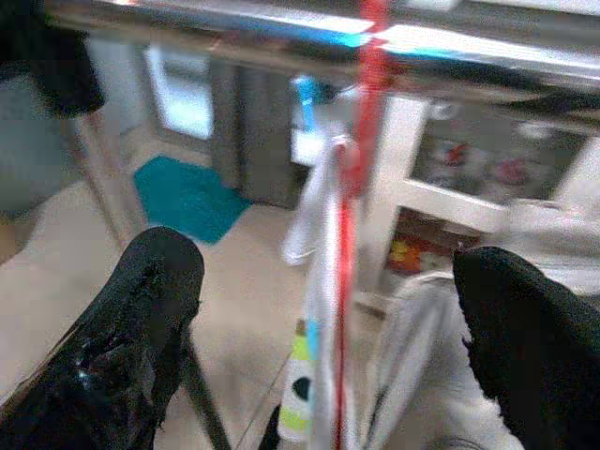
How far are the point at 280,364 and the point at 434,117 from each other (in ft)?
2.244

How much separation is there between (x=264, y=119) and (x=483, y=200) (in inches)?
24.43

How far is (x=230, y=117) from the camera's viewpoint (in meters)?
1.113

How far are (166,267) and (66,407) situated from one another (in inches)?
1.28

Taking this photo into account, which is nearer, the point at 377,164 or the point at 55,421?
the point at 55,421

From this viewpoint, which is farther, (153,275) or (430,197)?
(430,197)

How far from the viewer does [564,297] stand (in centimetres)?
7.2

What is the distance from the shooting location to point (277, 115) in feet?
3.468

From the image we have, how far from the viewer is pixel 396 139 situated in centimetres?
69.0

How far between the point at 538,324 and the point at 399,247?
100.3 centimetres

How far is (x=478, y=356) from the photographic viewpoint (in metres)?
0.091

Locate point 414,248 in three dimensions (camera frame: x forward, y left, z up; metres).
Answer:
(1.051, -0.322, -0.076)

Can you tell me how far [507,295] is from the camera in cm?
8.6

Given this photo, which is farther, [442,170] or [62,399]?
[442,170]

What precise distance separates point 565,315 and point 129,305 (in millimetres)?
80

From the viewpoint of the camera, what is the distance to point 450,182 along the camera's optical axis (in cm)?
76.3

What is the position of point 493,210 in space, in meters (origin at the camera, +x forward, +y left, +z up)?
(0.711, -0.367, 0.021)

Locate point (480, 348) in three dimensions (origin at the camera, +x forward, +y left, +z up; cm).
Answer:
(9.1, -4.4, -3.0)

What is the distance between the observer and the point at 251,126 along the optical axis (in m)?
1.106

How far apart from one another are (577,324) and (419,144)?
707 mm

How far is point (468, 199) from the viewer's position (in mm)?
721
